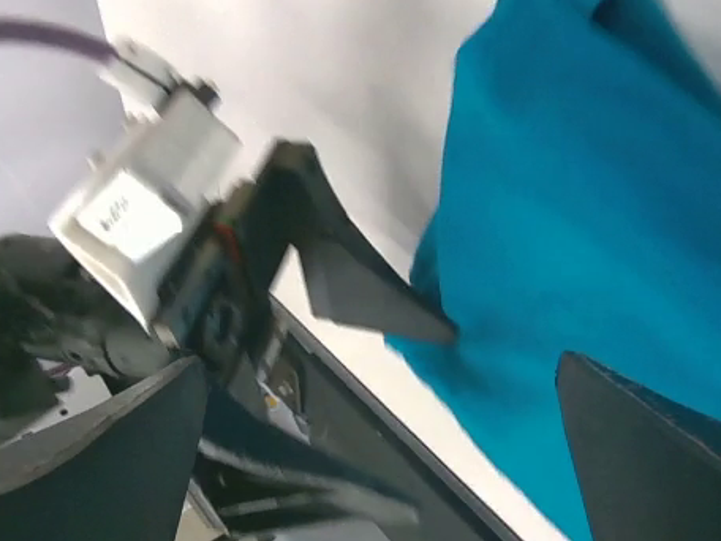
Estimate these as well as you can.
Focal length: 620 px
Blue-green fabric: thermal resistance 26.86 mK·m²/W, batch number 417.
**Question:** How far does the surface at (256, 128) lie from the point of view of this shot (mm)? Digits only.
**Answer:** 418

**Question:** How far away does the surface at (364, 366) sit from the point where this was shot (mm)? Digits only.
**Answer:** 433

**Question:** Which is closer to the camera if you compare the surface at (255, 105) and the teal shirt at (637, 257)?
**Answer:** teal shirt at (637, 257)

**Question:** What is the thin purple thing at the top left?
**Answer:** It is a cable running to the robot arm.

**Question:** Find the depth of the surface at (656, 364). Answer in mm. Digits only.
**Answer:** 212

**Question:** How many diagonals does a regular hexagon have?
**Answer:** A regular hexagon has nine diagonals.

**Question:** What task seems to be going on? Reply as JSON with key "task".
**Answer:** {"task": "handling or folding a cloth with robot arms"}

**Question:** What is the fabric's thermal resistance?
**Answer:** 26.86 mK·m²/W

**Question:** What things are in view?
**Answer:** Teal cloth, robot arm, gripper jaws, white surface, cable

